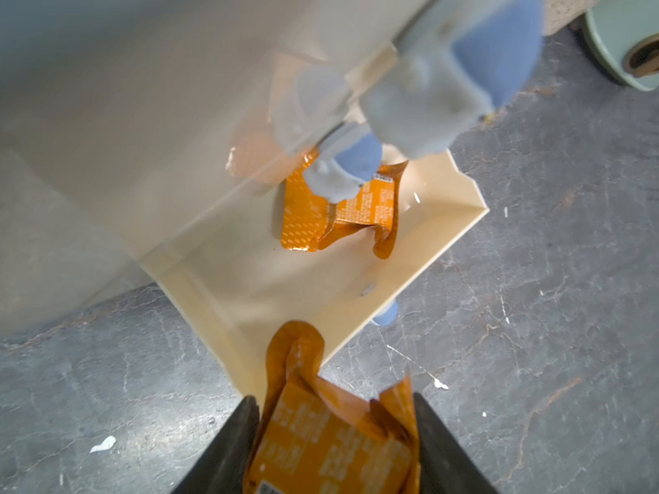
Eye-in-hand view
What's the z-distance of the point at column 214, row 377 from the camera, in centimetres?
16.6 cm
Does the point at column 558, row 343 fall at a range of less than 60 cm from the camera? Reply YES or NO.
YES
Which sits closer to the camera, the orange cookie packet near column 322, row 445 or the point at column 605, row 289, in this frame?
the orange cookie packet near column 322, row 445
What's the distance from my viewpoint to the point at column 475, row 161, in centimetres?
23.6 cm
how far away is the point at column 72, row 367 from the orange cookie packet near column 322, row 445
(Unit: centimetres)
15.1 cm
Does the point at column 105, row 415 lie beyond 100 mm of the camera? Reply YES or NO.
YES
